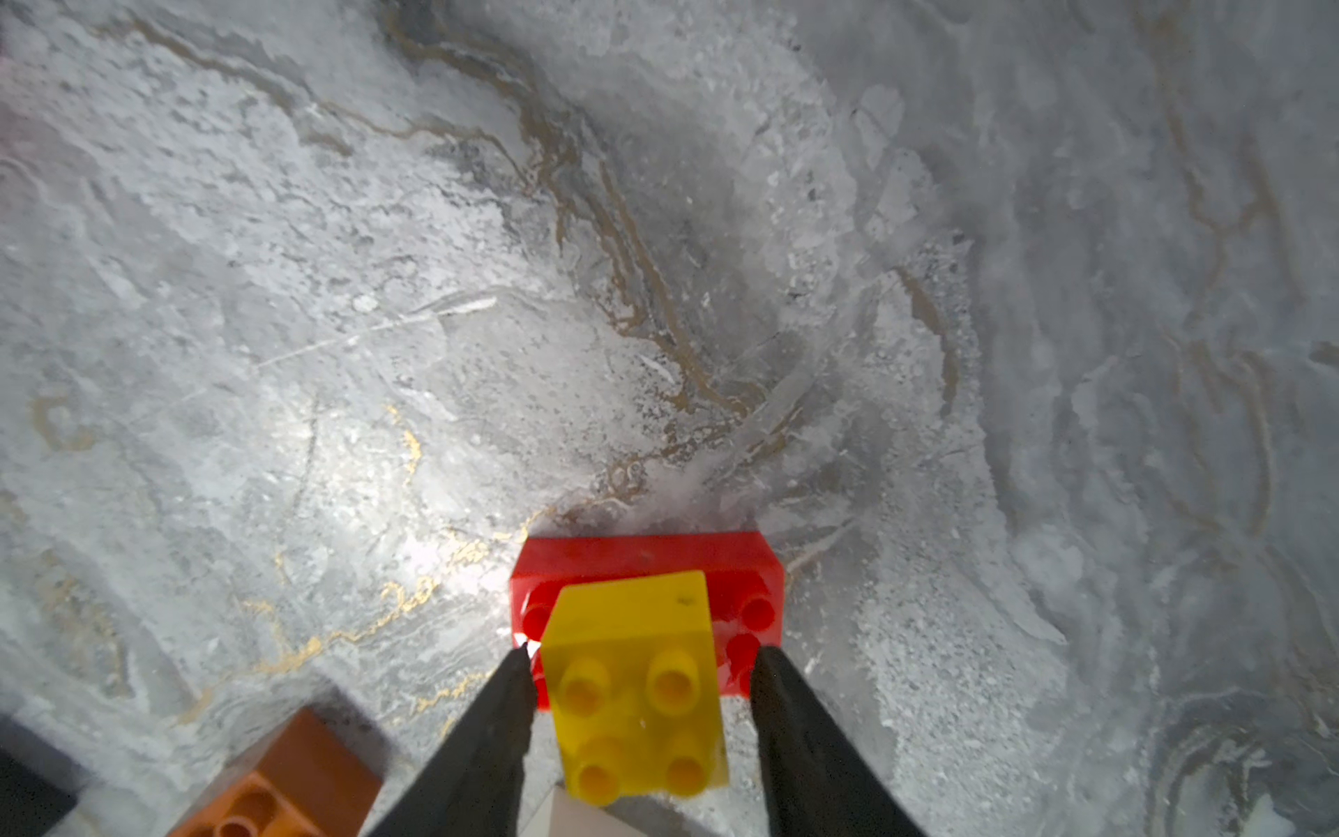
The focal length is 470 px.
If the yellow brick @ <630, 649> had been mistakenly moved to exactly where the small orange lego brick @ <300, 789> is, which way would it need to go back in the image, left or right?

right

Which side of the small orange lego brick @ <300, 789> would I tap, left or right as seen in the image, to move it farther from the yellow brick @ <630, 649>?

right

